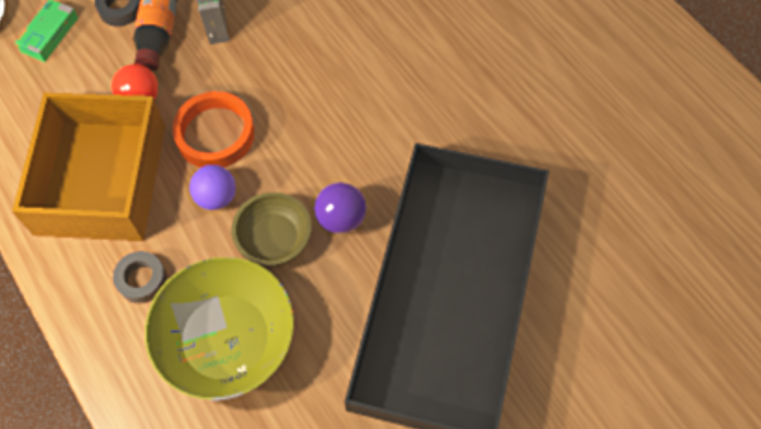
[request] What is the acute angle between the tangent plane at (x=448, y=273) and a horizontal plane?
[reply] 0 degrees
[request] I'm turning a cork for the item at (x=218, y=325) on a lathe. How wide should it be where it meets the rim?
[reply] 5.9 inches
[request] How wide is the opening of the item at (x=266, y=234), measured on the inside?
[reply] 3.1 inches
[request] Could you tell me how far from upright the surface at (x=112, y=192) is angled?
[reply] 90 degrees
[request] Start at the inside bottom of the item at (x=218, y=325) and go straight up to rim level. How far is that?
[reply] 1.5 inches
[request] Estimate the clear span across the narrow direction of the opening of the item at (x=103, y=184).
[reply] 4.6 inches
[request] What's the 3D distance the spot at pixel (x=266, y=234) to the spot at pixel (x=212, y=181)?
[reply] 3.4 inches
